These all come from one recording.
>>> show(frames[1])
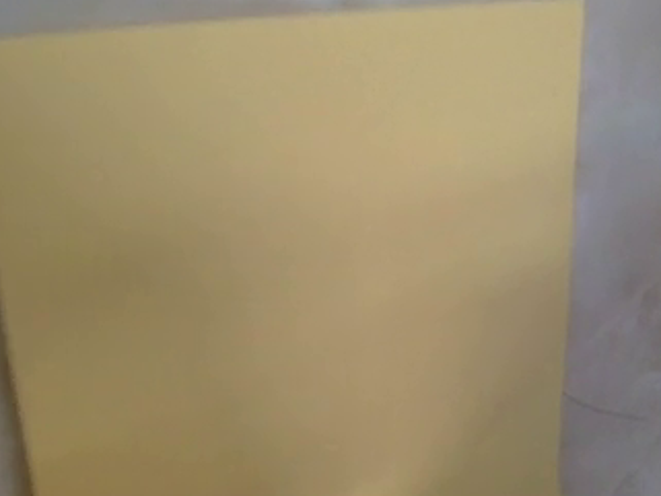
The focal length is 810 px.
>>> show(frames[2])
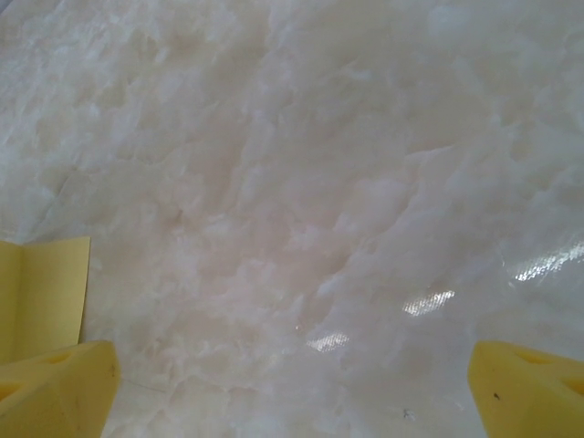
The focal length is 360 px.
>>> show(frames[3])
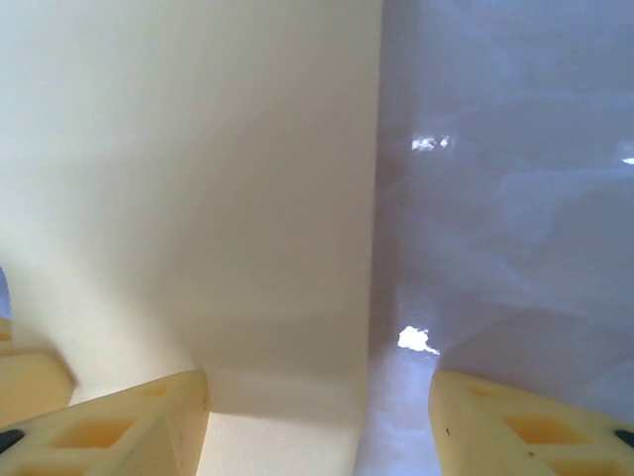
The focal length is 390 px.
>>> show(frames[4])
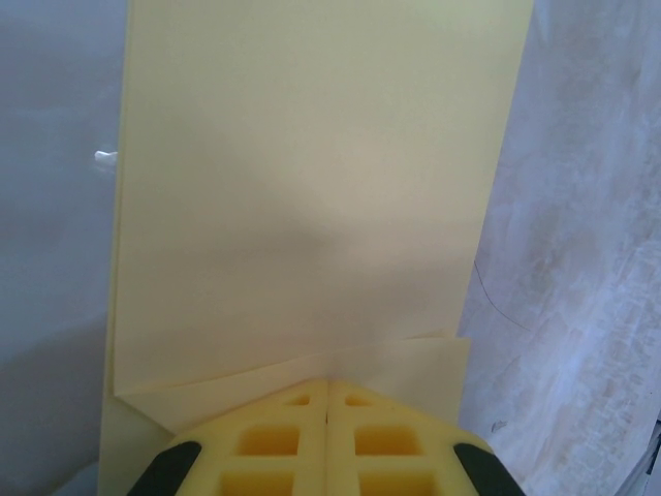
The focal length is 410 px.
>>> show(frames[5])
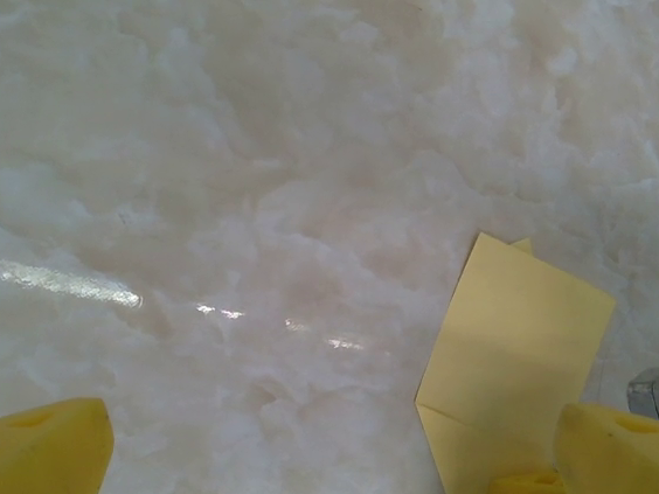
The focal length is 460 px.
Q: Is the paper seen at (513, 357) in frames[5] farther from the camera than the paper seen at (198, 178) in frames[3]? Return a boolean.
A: True
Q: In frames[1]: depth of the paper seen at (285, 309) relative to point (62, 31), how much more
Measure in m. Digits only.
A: 0.023
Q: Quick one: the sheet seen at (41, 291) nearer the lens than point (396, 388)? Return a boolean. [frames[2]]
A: False
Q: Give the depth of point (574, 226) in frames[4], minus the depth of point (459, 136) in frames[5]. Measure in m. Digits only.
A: -0.087
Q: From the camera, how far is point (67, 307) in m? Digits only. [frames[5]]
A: 0.186
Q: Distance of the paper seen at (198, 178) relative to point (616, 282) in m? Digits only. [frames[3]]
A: 0.091
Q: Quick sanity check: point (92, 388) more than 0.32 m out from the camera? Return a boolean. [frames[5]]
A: False
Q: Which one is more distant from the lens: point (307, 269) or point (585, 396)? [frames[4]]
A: point (585, 396)
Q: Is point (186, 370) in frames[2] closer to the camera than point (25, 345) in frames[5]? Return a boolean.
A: False
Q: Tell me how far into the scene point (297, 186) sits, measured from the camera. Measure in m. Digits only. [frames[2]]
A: 0.208
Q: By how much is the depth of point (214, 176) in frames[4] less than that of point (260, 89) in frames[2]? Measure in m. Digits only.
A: 0.166
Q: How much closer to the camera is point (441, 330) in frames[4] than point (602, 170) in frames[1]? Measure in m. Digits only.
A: 0.021
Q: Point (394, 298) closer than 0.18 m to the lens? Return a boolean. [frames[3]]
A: True
